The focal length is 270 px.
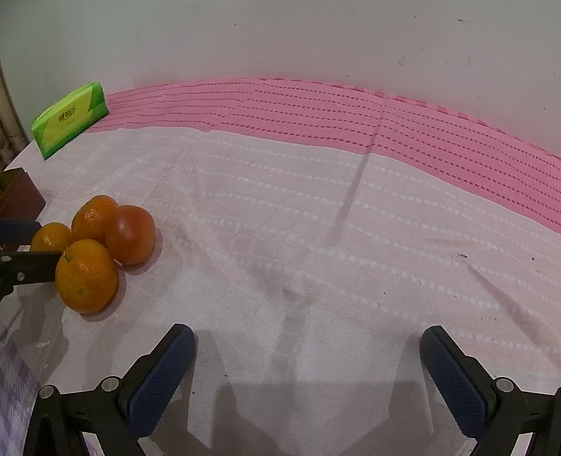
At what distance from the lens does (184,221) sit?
162 mm

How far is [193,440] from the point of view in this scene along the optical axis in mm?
81

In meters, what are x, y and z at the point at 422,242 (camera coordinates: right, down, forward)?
(0.080, 0.007, 0.137)

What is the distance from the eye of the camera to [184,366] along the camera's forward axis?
0.308 feet

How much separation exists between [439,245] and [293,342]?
99mm

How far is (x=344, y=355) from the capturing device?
0.334ft

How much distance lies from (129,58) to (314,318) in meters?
0.529

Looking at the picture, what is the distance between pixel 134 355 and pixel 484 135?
1.157ft

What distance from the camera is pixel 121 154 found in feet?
0.771

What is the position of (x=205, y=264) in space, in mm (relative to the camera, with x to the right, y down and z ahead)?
(-40, 19, 139)

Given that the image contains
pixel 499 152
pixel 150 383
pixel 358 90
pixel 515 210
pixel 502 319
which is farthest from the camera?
pixel 358 90

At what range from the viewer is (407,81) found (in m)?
0.258

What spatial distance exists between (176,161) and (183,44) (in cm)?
26.3

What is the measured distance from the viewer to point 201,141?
0.745 ft

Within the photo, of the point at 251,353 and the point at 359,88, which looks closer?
the point at 251,353

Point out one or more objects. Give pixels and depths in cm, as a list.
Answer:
- plain whitish wall (306, 21): 25.2 cm
- cloth (350, 224): 14.7 cm

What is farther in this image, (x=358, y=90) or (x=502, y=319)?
(x=358, y=90)

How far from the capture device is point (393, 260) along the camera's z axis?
0.130 meters
